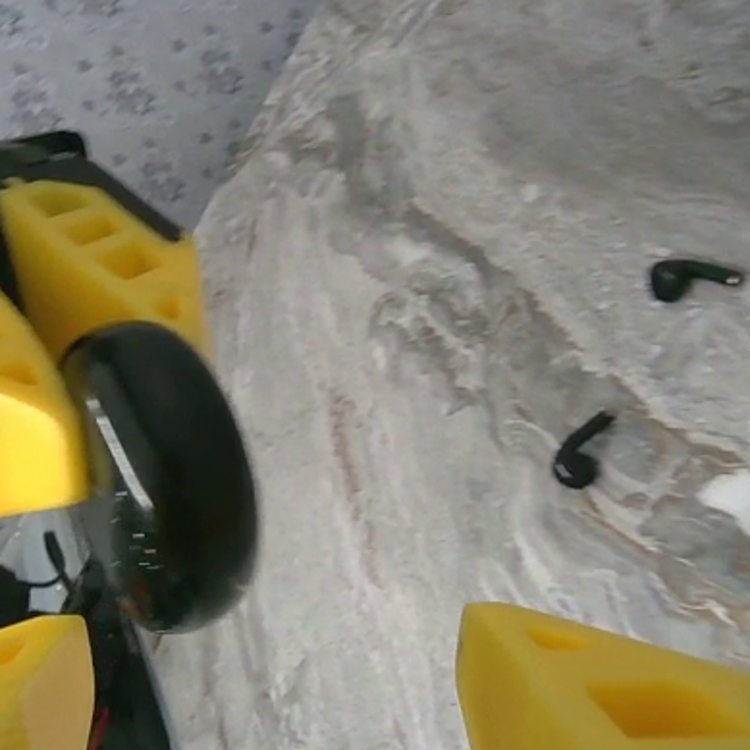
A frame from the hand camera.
If you crop this photo a little at a time from the bottom edge, which of the black earbud @ [577, 471] or the marble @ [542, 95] gets cut off first?
=> The black earbud.
A scanner reads this picture one horizontal line at a time, beginning with the bottom line. Which of the marble or the black earbud @ [577, 471] does it reach first?
=> The black earbud.
